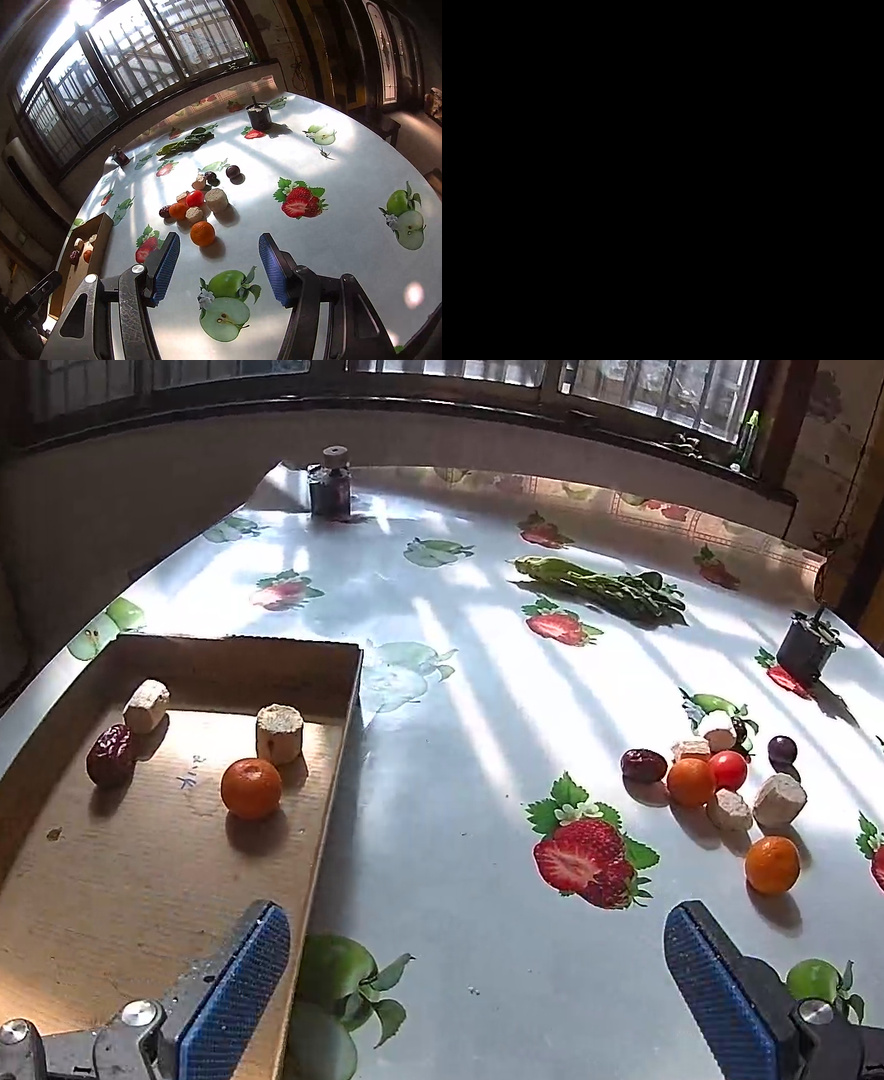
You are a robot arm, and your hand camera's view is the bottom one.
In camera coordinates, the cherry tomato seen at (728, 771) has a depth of 11.6 inches.
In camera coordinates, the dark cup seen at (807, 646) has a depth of 17.2 inches.
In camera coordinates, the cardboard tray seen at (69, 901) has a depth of 7.9 inches.
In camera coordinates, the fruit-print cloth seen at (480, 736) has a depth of 13.0 inches.
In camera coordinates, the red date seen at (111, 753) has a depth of 10.1 inches.
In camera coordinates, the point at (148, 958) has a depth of 7.4 inches.
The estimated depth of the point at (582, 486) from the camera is 26.0 inches.
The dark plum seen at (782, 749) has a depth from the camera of 13.1 inches.
